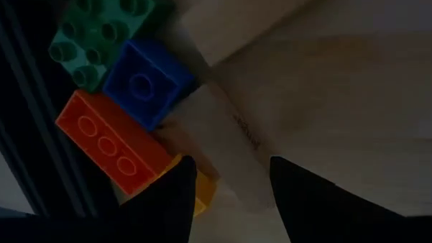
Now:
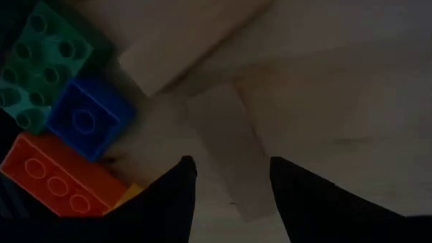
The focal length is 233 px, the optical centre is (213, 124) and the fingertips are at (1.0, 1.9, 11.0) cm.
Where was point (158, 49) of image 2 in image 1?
[228, 12]
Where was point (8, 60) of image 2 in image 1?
[67, 11]
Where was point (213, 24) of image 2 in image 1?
out of view
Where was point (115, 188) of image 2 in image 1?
[162, 156]
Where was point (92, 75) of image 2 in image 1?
[149, 36]
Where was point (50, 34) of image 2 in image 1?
out of view
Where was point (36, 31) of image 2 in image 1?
out of view
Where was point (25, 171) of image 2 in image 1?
[78, 127]
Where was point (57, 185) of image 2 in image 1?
[107, 145]
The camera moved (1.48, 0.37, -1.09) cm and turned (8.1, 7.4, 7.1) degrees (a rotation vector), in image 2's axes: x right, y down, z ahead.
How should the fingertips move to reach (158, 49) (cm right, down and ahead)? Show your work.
In image 1: (228, 12)
Lens distortion: small
With the camera's turn undone = (228, 12) rotated by (-8.1, -7.4, -7.1) degrees = (187, 51)
Shift in x = 187 - 158 = 29 px
Pixels from centre = 187 - 213 = -26 px
Depth = (focal length * move right - pixels from centre * move ahead) / shift = (233 * 1.48 - (-26) * (-1.09)) / 29 = (344.84 - 28.34) / 29 = 316.5 / 29 = 10.9 cm
Right of the camera = (x - centre x) * depth / focal length = (158 - 213) * 10.9 / 233 = -2.6 cm
Down from the camera = (y - centre y) * depth / focal length = (49 - 124) * 10.9 / 233 = -3.5 cm
Offset = (right, down, depth) - fingertips = (-2.6, -3.5, 10.9) - (1.0, 1.9, 11.0) = (-3.6, -5.4, -0.1) cm
Would closing now pinch that exact spot? no
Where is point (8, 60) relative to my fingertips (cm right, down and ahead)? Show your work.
In image 1: (67, 11)
Lens distortion: small
With the camera's turn undone = (67, 11) rotated by (-8.1, -7.4, -7.1) degrees = (19, 62)
Shift in x = 19 - 8 = 11 px
Pixels from centre = 19 - 213 = -194 px
Depth = (focal length * move right - pixels from centre * move ahead) / shift = (233 * 1.48 - (-194) * (-1.09)) / 11 = (344.84 - 211.46) / 11 = 133.38 / 11 = 12.1 cm
Right of the camera ≈ -10.8 cm
Down from the camera ≈ -3.4 cm
Offset = (right, down, depth) - fingertips = (-10.8, -3.4, 12.1) - (1.0, 1.9, 11.0) = (-11.8, -5.3, 1.1) cm
Would closing now pinch that exact spot? no
